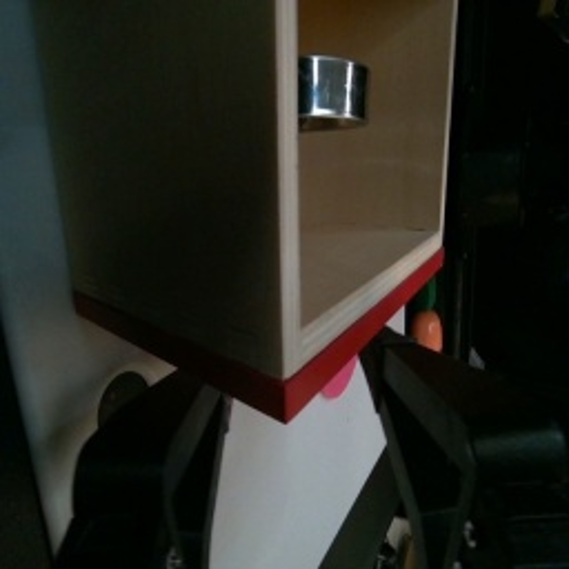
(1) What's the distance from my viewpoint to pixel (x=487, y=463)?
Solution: 0.07 metres
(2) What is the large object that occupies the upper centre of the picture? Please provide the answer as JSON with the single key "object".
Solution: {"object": "open-fronted wooden box with a red base"}
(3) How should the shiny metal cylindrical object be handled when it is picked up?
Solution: It should be gripped gently but securely by its sides, as its smooth surface may be slippery.
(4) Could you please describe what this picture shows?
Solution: The picture shows an open-fronted wooden box with a red base, containing a shiny metal cylindrical object, above two black gripper fingers and a pale surface in a dimly lit setting.
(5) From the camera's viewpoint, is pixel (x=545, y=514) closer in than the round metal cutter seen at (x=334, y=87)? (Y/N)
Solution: Y
